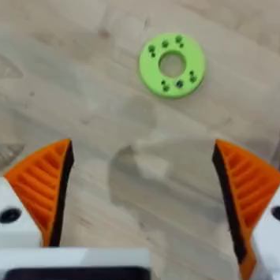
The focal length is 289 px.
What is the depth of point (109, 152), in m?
0.41
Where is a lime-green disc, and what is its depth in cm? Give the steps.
Pixel: (171, 65)
Endpoints: (139, 65), (204, 65)
Size in pixels = 204 - 139 = 65 px
Physical size: about 8.8 cm
Depth = focal length * physical size / size in pixels = 289 * 8.8 / 65 = 39.1 cm
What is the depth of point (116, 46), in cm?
40.9
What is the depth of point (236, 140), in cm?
40.3
